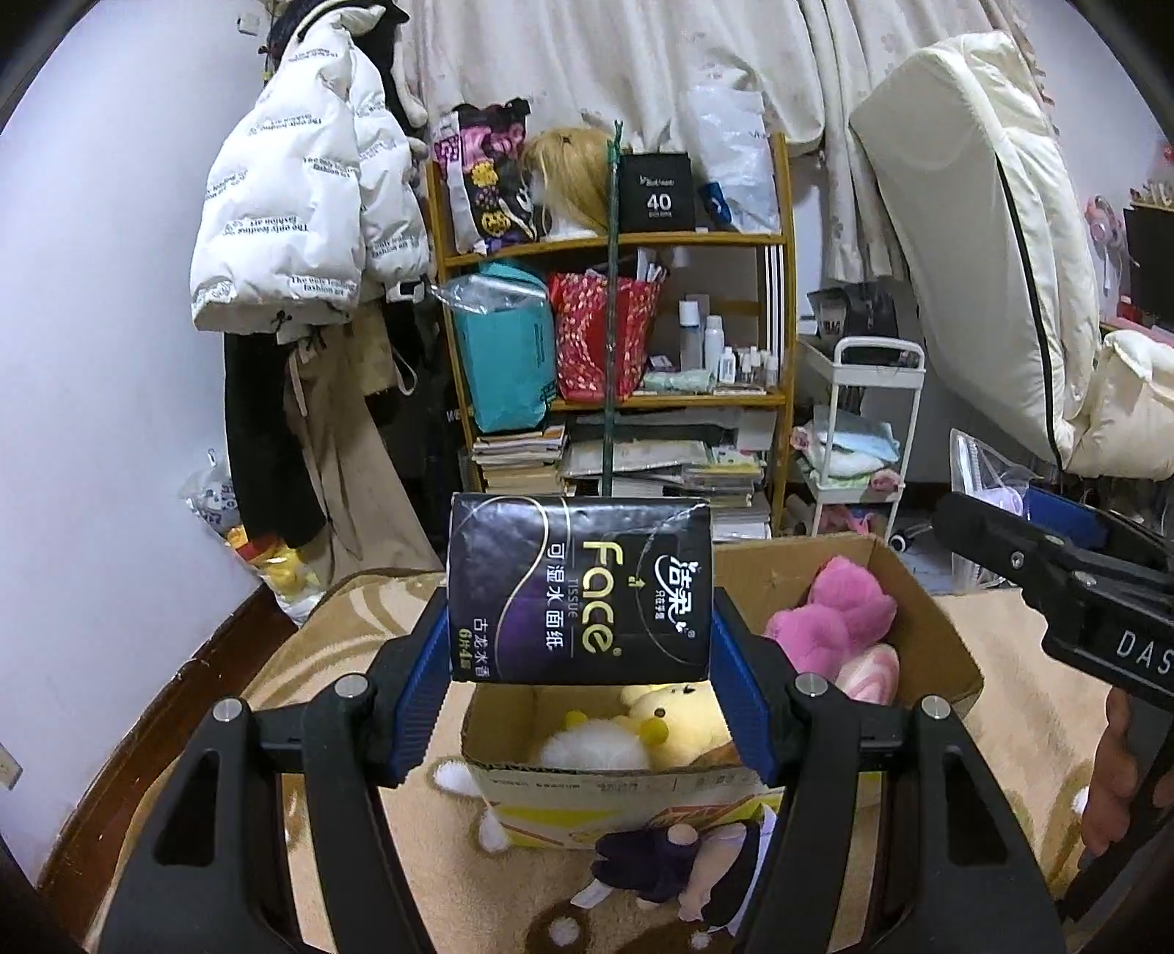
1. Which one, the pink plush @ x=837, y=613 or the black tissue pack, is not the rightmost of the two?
the black tissue pack
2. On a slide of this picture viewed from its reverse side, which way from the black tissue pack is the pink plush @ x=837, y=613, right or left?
left
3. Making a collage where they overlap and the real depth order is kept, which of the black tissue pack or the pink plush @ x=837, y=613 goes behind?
the pink plush
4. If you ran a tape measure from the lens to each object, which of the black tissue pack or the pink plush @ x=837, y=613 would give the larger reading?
the pink plush
